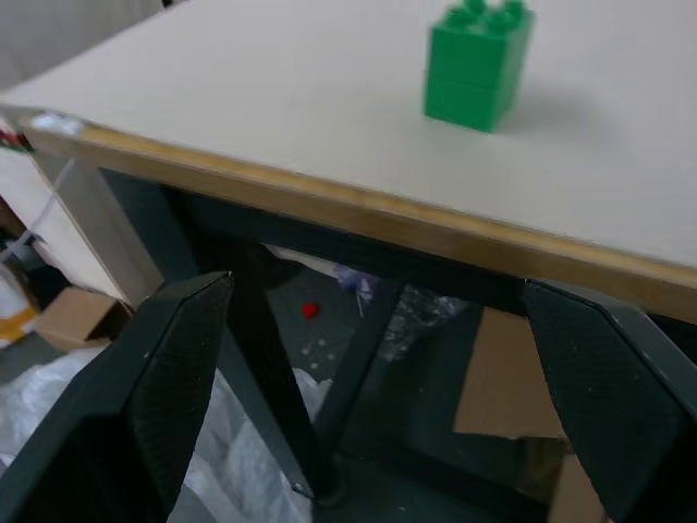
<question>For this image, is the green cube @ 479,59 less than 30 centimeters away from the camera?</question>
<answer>Yes.</answer>
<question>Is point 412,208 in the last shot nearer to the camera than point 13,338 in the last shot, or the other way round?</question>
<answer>Point 412,208 in the last shot.</answer>
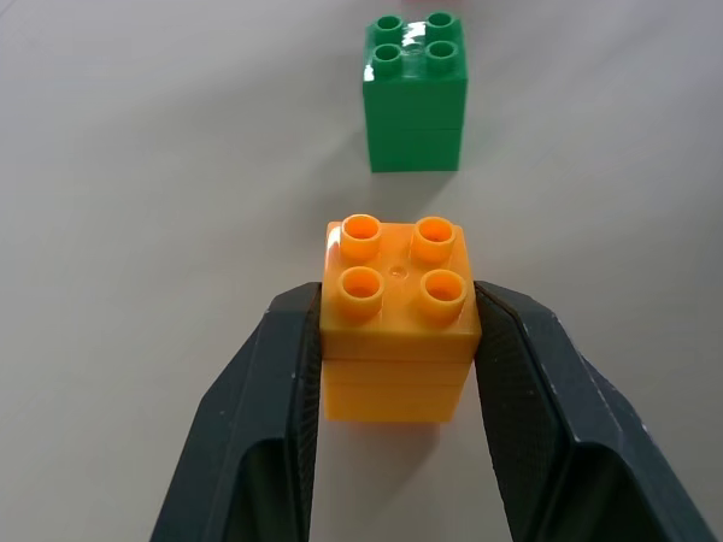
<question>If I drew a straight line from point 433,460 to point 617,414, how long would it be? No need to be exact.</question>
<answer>5 centimeters.</answer>
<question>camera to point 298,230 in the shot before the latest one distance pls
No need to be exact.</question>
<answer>22 centimeters.</answer>
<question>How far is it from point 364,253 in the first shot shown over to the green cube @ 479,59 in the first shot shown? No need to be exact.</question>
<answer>10 centimeters.</answer>
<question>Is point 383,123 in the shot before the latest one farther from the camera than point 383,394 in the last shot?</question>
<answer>Yes.</answer>
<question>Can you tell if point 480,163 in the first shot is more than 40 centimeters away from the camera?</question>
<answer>No.</answer>
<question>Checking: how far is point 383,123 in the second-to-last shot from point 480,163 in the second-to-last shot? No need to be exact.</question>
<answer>5 centimeters.</answer>
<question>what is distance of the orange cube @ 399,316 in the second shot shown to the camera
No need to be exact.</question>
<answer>9 centimeters.</answer>
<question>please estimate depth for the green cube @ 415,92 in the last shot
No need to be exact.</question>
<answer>14 centimeters.</answer>
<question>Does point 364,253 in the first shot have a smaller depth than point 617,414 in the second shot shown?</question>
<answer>No.</answer>
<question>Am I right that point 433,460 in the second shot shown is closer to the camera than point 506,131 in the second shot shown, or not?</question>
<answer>Yes.</answer>
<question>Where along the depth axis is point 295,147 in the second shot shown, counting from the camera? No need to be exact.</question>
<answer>18 centimeters.</answer>
